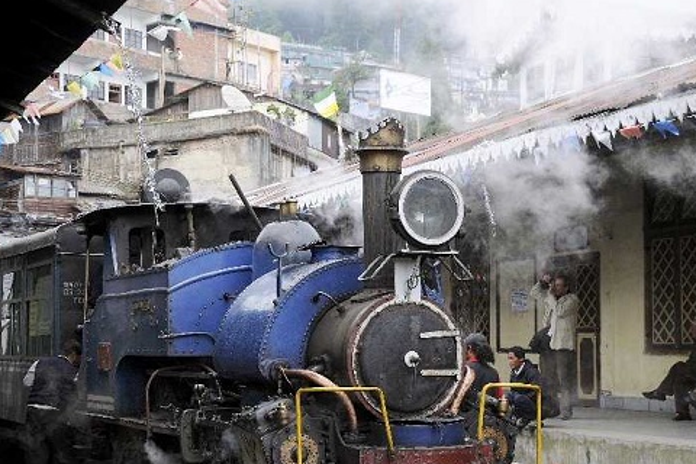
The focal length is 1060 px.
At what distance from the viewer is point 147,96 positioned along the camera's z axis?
47317 mm

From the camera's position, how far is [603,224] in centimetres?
1302

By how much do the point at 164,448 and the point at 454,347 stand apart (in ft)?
7.89

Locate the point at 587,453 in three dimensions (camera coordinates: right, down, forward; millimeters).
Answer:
(2244, 2070, 10001)

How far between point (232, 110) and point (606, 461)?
22.3 metres

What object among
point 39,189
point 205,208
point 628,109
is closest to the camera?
point 205,208

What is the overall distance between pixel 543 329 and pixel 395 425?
6.42 meters

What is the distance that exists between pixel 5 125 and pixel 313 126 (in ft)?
74.2

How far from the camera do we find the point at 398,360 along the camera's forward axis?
6197 mm

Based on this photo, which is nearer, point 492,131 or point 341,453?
point 341,453

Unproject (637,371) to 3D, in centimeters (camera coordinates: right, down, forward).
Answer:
(336, 163, 1249)

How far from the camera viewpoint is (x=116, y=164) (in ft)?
111

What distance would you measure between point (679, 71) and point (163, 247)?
6628 mm

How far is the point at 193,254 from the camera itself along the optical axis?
288 inches

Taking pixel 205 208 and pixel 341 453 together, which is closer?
pixel 341 453

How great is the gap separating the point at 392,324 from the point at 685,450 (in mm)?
3903

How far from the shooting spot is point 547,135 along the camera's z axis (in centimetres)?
1014

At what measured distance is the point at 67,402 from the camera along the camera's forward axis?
8954mm

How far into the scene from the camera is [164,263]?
291 inches

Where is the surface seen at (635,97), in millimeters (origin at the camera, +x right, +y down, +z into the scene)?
(2711, -1262, 10227)

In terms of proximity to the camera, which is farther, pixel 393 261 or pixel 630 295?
pixel 630 295

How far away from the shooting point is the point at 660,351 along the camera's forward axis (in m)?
12.1

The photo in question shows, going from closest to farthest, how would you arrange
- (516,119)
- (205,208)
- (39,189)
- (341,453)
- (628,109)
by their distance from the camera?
(341,453) → (205,208) → (628,109) → (516,119) → (39,189)
